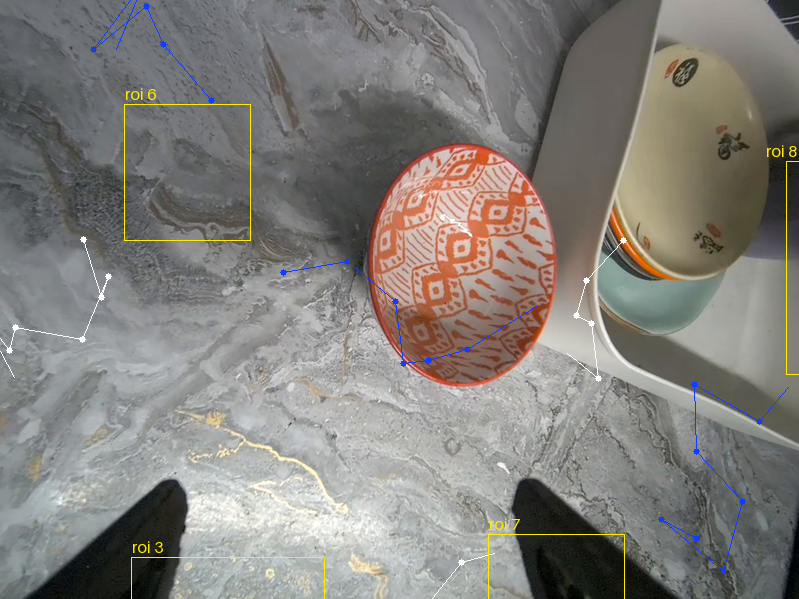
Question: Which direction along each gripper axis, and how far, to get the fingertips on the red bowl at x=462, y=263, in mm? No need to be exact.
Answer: 71 right, 6 up, 145 forward

